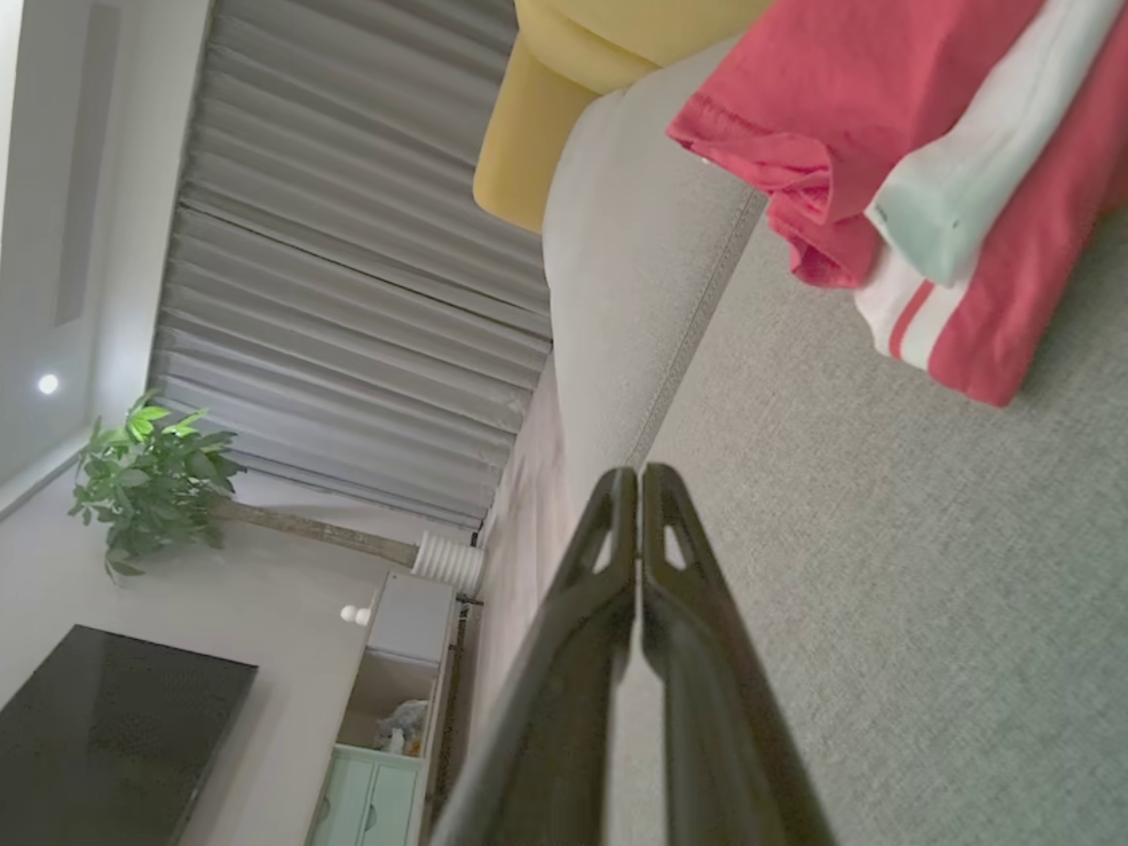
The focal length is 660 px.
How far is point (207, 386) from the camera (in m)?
3.63
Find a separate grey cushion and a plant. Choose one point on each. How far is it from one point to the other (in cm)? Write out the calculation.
Separate grey cushion: pixel (652, 213), depth ≈ 67.8 cm
Plant: pixel (154, 471), depth ≈ 294.4 cm
Difference across the image ≈ 221.6 cm
Depth difference = 294.4 - 67.8 = 226.6 cm
Distance = √(difference across the image² + depth difference²) = √(221.6² + 226.6²) = 316.9 cm
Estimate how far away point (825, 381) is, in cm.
23.7
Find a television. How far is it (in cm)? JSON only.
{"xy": [76, 778], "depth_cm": 204.3}
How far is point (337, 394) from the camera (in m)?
3.75
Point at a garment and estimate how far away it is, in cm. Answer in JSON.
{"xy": [854, 70], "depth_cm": 17.6}
